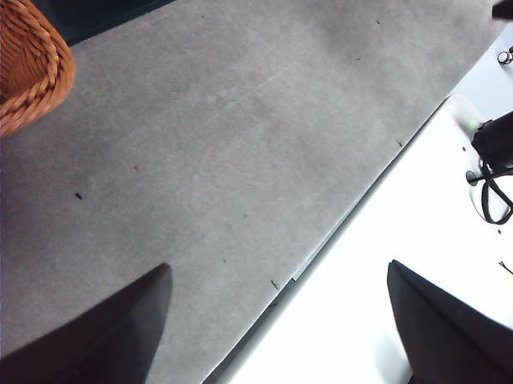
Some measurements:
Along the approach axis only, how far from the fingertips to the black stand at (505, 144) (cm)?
Approximately 32.7 cm.
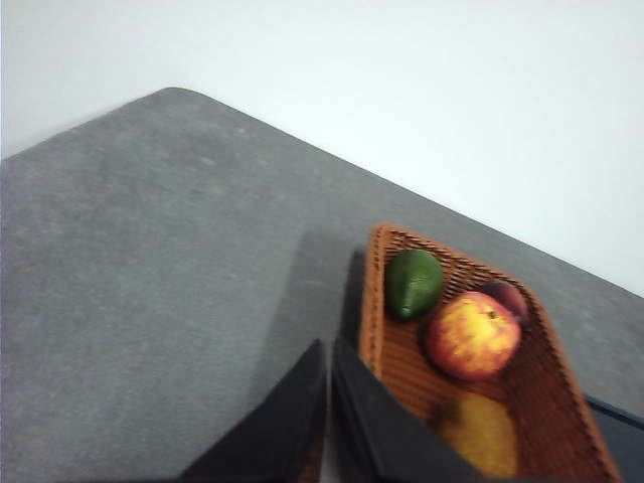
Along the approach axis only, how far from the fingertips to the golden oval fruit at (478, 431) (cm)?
Approximately 13.3 cm.
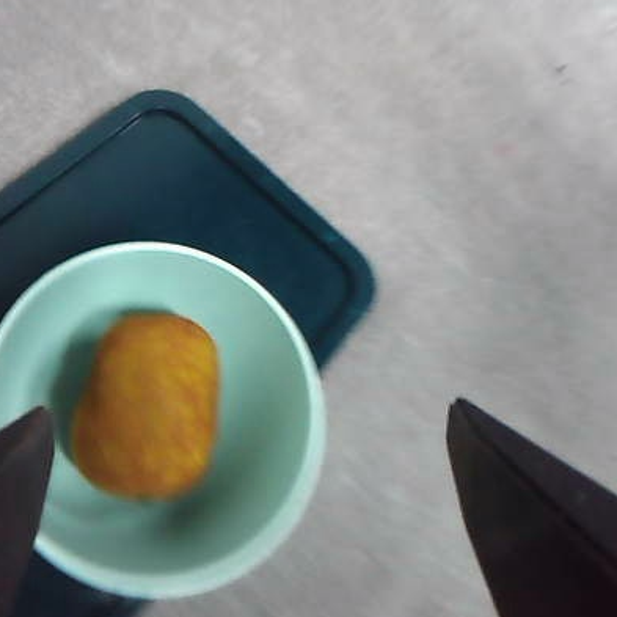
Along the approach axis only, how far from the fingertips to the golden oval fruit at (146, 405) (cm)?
Approximately 12.0 cm.
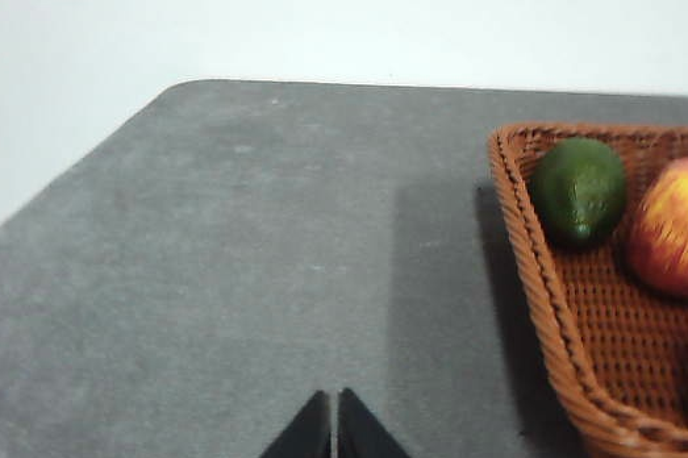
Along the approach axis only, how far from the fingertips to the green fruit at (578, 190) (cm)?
Approximately 23.7 cm.
